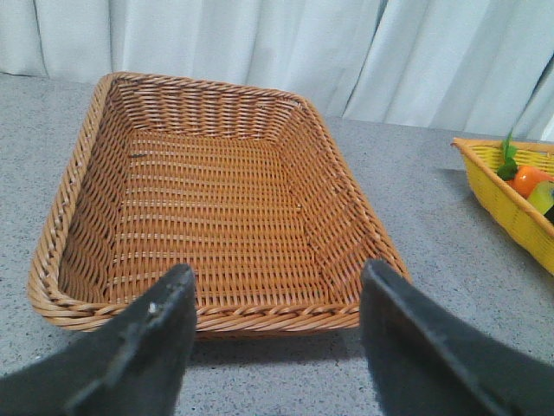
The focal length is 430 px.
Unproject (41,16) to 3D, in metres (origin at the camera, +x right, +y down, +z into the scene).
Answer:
(-0.277, -0.204, 0.504)

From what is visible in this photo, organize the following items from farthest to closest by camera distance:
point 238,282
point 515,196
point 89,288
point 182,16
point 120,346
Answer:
point 182,16 → point 515,196 → point 238,282 → point 89,288 → point 120,346

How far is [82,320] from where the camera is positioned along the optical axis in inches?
8.71

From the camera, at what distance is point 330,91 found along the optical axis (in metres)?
0.638

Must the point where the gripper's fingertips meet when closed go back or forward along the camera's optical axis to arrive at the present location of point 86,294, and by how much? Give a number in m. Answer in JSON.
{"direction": "forward", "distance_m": 0.157}

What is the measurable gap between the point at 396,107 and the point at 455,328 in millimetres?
676

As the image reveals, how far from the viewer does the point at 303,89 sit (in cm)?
62.9

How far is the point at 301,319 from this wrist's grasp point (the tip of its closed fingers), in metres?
0.146

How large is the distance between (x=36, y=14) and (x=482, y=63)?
2.080 feet

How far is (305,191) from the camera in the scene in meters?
0.437

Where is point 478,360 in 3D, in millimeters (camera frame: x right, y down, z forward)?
(31, 26, 66)

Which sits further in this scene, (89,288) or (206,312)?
(89,288)

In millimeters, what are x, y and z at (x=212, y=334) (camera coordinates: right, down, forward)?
(-43, 96, 284)

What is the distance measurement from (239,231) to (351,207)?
10.3 cm

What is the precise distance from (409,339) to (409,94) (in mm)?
679

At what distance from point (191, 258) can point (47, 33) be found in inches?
14.25

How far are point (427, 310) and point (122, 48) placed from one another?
562 mm

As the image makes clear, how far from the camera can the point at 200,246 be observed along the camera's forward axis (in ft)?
1.180

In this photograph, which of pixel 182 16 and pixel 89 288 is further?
pixel 182 16

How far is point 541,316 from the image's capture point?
16.11 inches

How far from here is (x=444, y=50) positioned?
0.664m

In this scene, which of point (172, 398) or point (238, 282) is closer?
point (172, 398)

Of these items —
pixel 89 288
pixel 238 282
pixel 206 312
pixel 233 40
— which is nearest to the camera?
pixel 206 312

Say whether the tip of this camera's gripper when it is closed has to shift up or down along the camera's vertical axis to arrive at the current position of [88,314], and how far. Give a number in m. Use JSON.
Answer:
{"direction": "down", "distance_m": 0.031}

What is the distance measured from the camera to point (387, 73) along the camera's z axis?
0.649 metres

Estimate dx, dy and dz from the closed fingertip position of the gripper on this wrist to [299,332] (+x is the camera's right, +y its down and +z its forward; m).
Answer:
(0.015, 0.062, 0.170)

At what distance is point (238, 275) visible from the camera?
345 millimetres
